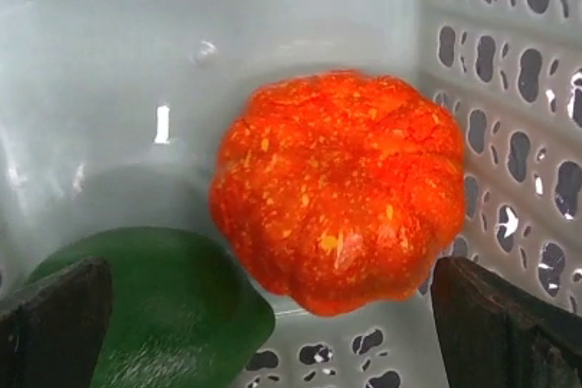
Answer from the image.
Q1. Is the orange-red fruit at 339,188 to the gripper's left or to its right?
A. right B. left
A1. A

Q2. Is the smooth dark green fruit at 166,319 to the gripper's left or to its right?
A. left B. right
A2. A

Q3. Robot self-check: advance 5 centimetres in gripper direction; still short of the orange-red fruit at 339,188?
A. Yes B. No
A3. B

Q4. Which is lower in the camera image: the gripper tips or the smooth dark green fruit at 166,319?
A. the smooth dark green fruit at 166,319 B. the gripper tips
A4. A

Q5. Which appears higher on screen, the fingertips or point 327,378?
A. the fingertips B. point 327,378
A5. A

